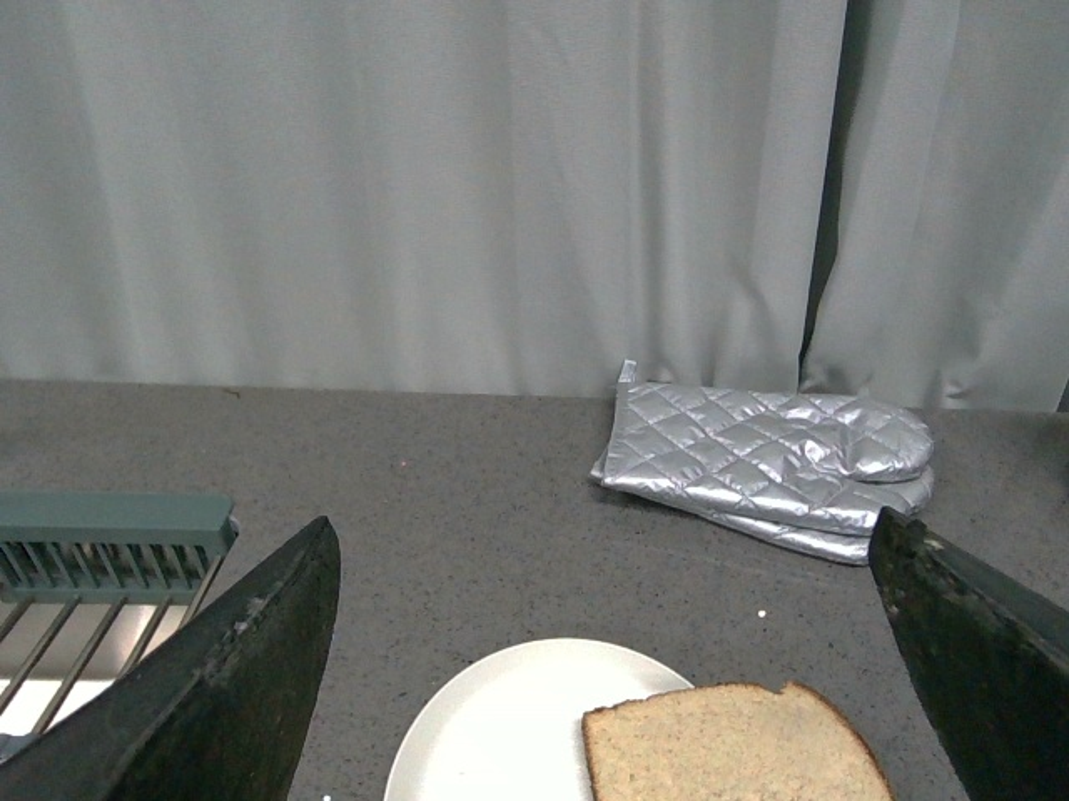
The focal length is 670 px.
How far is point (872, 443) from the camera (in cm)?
53.0
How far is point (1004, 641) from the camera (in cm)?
7.4
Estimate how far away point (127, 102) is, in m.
0.513
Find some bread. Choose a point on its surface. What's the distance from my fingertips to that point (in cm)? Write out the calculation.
Where the fingertips would meet: pixel (601, 531), depth ≈ 10.2 cm
Bread: pixel (737, 748), depth ≈ 32.5 cm
Forward = object depth − fingertip depth = 32.5 − 10.2 = 22.3 cm
Right of the fingertips ≈ 9.0 cm
Down from the fingertips ≈ 14.8 cm
Distance = √(forward² + right² + down²) = √(22.3² + 9.0² + 14.8²) = 28.2 cm
